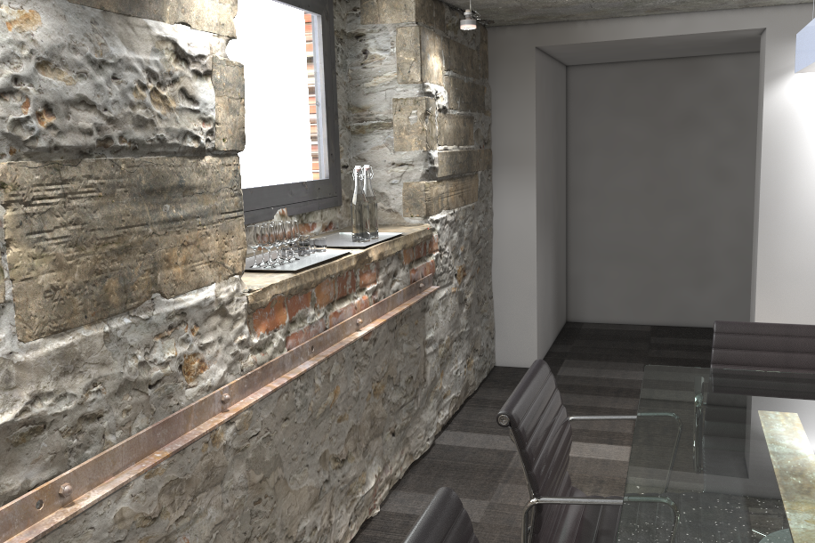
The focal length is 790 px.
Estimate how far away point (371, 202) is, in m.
3.189
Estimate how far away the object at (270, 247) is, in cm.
258.0
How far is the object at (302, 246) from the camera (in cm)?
278.9
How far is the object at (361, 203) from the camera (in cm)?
313.9
